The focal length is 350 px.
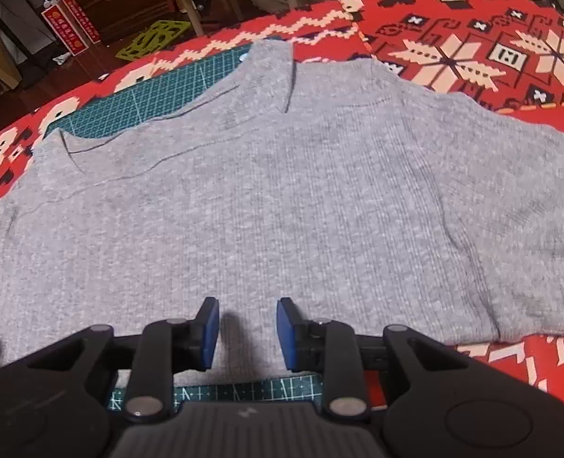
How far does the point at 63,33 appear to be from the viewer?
151.7 cm

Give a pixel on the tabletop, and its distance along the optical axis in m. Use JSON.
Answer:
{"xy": [493, 54], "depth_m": 0.234}

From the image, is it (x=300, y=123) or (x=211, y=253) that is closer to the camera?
(x=211, y=253)

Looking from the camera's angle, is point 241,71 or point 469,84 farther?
point 241,71

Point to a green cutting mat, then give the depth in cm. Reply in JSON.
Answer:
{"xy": [147, 101], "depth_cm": 30.9}

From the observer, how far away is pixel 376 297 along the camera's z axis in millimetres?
167

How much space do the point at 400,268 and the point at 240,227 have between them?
0.307ft

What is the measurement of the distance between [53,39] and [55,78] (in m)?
0.512

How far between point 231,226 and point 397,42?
22.1 cm

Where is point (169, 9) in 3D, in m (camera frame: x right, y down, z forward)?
(-0.543, -1.113, 1.429)

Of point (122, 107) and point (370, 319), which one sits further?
point (122, 107)

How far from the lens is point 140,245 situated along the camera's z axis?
8.55 inches

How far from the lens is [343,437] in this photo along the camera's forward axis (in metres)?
0.048

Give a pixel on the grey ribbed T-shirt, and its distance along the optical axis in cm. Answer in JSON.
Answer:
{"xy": [283, 213], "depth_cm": 20.1}

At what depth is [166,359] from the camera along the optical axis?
71 mm

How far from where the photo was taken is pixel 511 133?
0.629 feet

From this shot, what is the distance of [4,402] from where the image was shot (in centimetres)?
4.2

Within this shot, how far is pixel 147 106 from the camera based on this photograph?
305mm

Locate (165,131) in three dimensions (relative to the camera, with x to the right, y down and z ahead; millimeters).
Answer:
(-92, -79, 260)

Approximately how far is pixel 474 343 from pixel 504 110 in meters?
0.166
